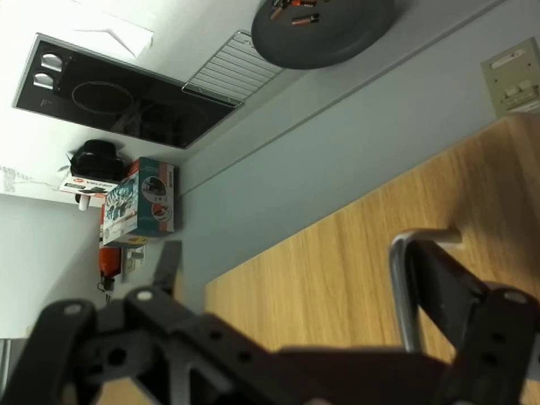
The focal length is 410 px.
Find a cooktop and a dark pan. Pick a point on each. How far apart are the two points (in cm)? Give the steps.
Cooktop: pixel (102, 95), depth ~ 100.7 cm
Dark pan: pixel (322, 34), depth ~ 79.7 cm
Gap across the image ~ 48.4 cm
Depth gap = 100.7 - 79.7 = 21.0 cm
Distance = sqrt(gap across the image**2 + depth gap**2) = sqrt(48.4**2 + 21.0**2) = 52.8 cm
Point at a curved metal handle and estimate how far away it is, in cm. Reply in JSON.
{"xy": [404, 282], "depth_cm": 15.6}
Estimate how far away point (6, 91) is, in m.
0.98
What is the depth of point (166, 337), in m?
0.10
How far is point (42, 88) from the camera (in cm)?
97.4
